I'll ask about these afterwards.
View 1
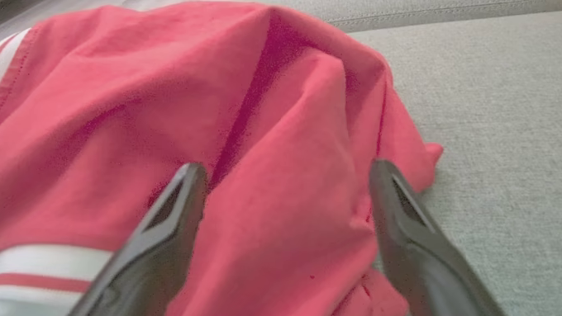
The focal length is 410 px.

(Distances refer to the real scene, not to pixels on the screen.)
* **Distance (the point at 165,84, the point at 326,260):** 3.3in
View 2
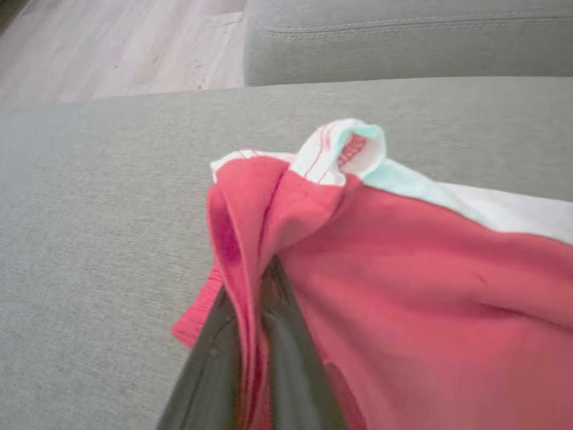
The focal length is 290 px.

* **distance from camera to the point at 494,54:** 11.5in
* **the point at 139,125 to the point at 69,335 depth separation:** 3.5in
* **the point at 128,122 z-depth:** 10.4in
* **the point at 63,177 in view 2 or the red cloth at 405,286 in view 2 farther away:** The point at 63,177 in view 2
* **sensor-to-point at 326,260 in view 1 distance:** 5.7in
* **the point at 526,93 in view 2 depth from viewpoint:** 7.4in
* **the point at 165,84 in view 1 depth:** 5.7in
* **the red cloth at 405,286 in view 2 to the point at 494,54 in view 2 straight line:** 10.9in
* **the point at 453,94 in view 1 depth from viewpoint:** 10.4in
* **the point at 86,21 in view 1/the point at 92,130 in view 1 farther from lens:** The point at 86,21 in view 1
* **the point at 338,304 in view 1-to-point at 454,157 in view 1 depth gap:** 3.1in
